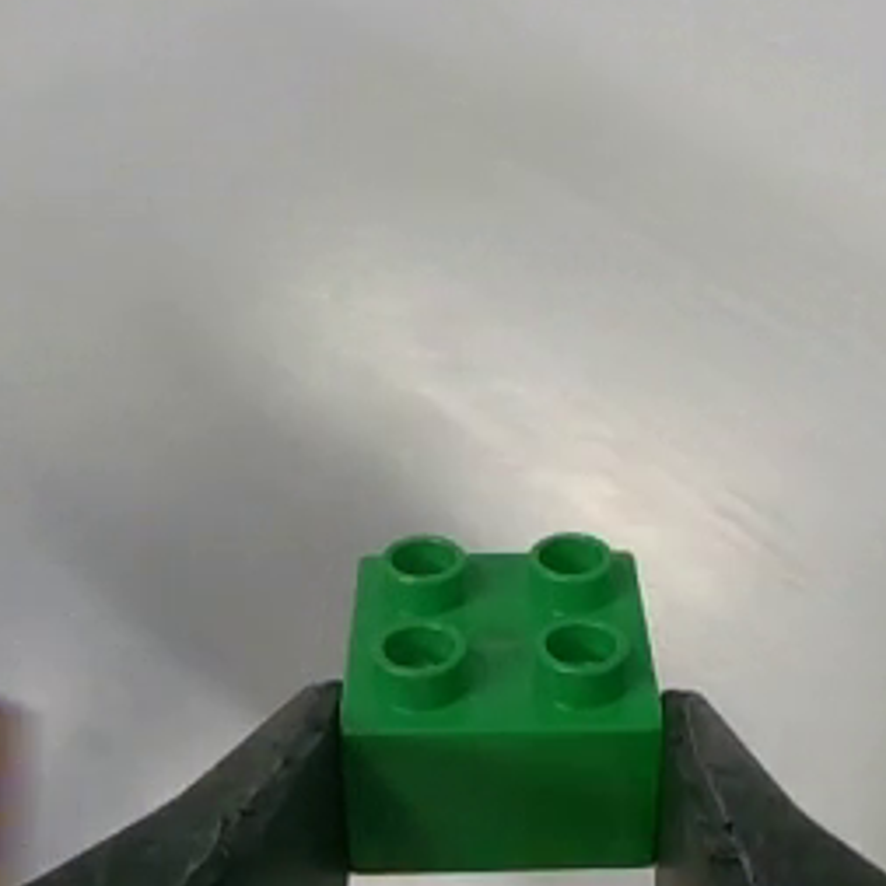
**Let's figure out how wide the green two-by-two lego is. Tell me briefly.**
Measured across, the green two-by-two lego comes to 3.3 cm.

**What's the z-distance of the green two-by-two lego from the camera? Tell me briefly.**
The camera sees the green two-by-two lego at a depth of 14.2 cm.

